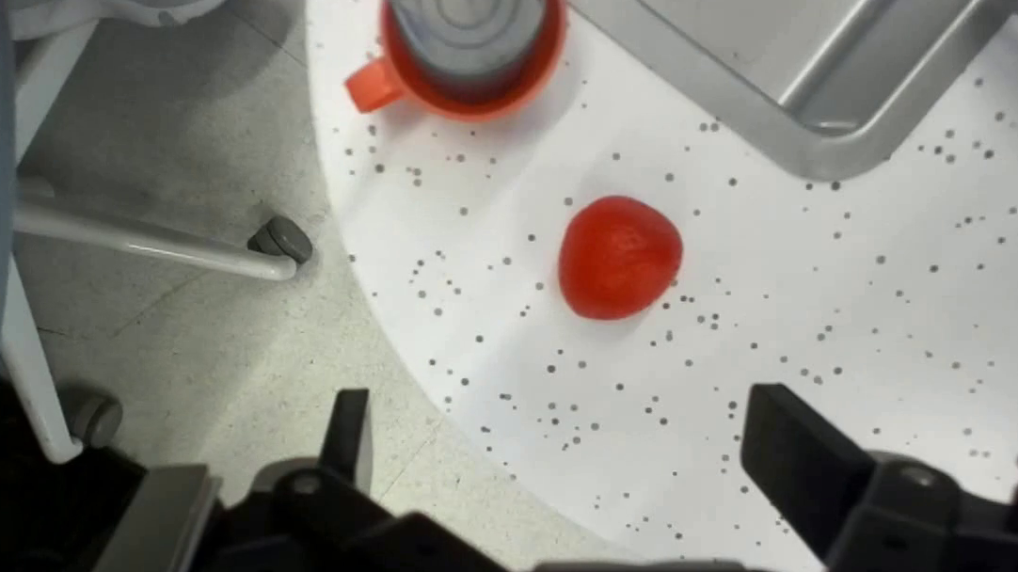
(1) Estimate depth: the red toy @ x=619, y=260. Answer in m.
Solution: 0.245 meters.
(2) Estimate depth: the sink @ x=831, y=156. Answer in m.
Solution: 0.246 meters.
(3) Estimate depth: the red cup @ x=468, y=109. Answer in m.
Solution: 0.220 meters.
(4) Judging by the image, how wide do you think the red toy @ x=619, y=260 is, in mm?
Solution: 42 millimeters.
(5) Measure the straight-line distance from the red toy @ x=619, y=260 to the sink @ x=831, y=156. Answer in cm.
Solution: 8.4 centimeters.
